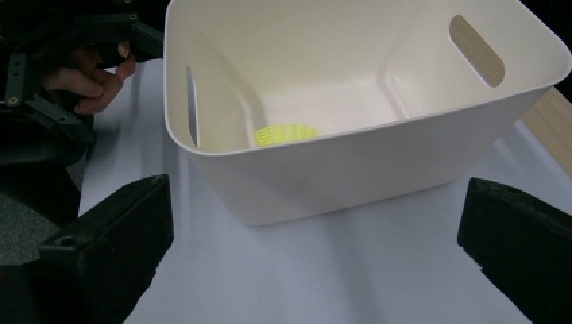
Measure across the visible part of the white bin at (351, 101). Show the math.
Physical size ≈ 23.2 cm
Edges: (165, 112), (524, 112)
Size in pixels = 524 - 165 = 359 px
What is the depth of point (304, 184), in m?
0.211
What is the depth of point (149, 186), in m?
0.079
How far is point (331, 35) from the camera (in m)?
0.326
